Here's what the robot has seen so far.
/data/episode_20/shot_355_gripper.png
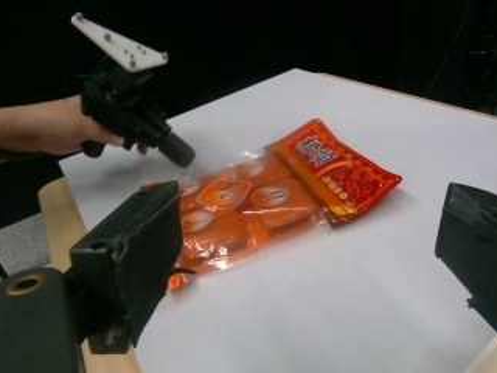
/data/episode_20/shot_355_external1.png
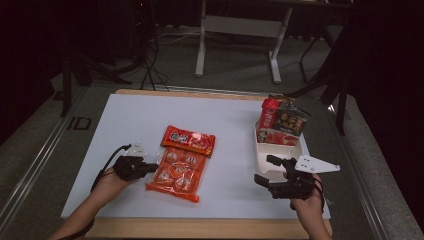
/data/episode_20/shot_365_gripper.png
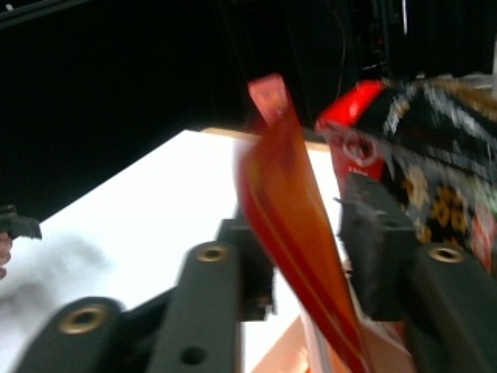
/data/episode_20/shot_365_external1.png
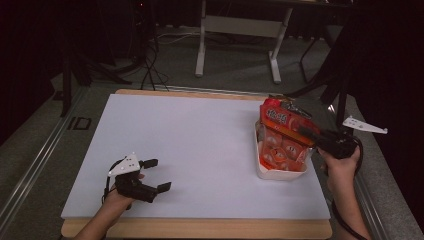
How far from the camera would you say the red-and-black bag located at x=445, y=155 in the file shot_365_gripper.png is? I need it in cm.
The red-and-black bag located at x=445, y=155 in the file shot_365_gripper.png sits about 13.5 centimeters away.
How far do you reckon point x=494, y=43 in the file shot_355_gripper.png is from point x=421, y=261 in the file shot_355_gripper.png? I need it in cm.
It's about 168.8 centimeters.
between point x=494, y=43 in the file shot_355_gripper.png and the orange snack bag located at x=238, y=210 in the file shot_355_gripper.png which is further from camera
Farther: point x=494, y=43 in the file shot_355_gripper.png
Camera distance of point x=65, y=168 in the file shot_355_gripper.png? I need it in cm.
Close to 54.9 centimeters.
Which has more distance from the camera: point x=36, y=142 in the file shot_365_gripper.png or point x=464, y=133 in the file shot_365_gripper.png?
Point x=36, y=142 in the file shot_365_gripper.png is deeper.
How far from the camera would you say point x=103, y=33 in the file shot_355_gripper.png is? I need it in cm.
I'd estimate 33.7 centimeters.
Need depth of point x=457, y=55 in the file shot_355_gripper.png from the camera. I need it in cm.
Estimated at 135.8 centimeters.
